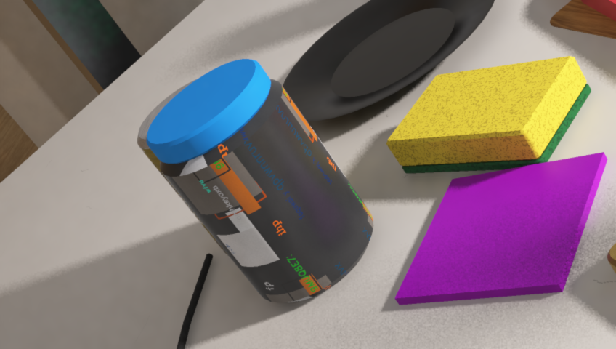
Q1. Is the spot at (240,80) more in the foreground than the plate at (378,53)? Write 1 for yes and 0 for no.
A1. 1

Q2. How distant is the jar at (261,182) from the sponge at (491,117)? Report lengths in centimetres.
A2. 14.4 cm

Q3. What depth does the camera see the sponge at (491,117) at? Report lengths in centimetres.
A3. 57.5 cm

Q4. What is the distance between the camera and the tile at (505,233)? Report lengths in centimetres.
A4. 52.0 cm

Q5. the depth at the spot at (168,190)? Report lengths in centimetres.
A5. 84.3 cm

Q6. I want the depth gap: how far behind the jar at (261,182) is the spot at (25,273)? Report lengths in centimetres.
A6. 33.9 cm

